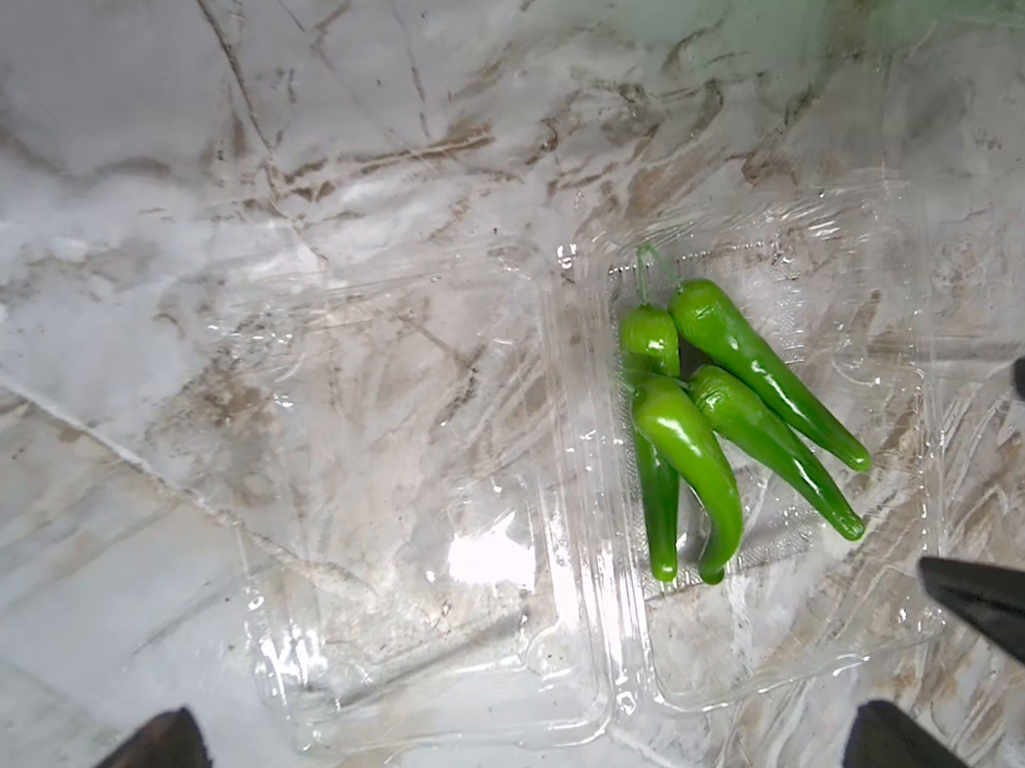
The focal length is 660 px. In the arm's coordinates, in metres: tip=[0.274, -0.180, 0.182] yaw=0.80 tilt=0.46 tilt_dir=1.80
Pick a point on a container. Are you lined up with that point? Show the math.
Container: pixel (465, 606)
Spot straight below the gripper: (420, 464)
Gap right in the image: about 0.017 m
Gap up in the image: about -0.056 m
Image right, in the arm's axes = (cos(yaw), sin(yaw)) = (cos(0.80), sin(0.80)) = (0.697, 0.717)
Image up, in the arm's axes = (-sin(yaw), cos(yaw)) = (-0.717, 0.697)
Move = gap right * image right + gap up * image up = 0.017 * (0.697, 0.717) + (-0.056) * (-0.717, 0.697) = (0.052, -0.027) m
New position = tip + move = (0.274, -0.180) + (0.052, -0.027) = (0.326, -0.207) m
Length of the move = sqrt(0.052^2 + (-0.027)^2) = 0.059 m
Lined up (within 0.02 m)? 0.059 >= 0.02, so no
